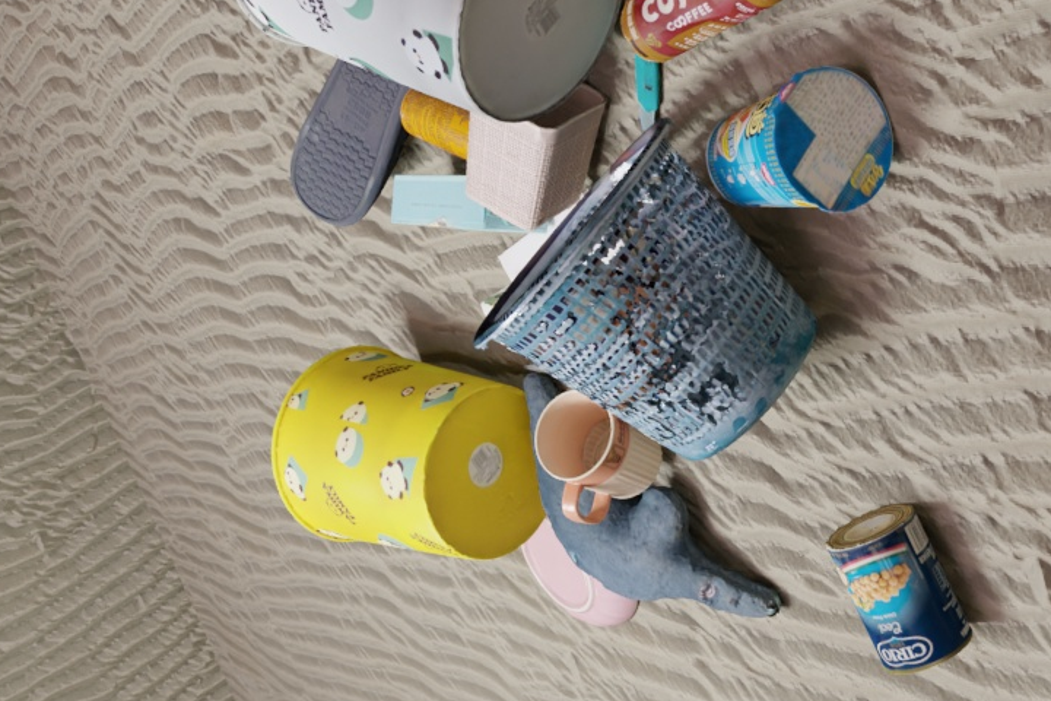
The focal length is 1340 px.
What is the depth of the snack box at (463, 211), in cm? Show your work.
Edges: (391, 222), (523, 230)
Physical span ~ 12.8 cm
Span in the image = sqrt((523 - 391)**2 + (230 - 222)**2) = 132 px
Depth = focal length * physical span / span in the image = 1340 * 12.8 / 132 = 129.9 cm
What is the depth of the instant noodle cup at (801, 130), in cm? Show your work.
Edges: (708, 141), (893, 141)
Physical span ~ 13.0 cm
Span in the image = 893 - 708 = 185 px
Depth = focal length * physical span / span in the image = 1340 * 13.0 / 185 = 94.2 cm
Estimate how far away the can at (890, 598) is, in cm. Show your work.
Edges: (864, 513), (935, 663)
Physical span ~ 13.0 cm
Span in the image = sqrt((935 - 864)**2 + (663 - 513)**2) = 166 px
Depth = focal length * physical span / span in the image = 1340 * 13.0 / 166 = 104.9 cm
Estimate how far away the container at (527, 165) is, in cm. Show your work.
Edges: (469, 196), (605, 97)
Physical span ~ 14.4 cm
Span in the image = sqrt((605 - 469)**2 + (196 - 97)**2) = 168 px
Depth = focal length * physical span / span in the image = 1340 * 14.4 / 168 = 114.9 cm
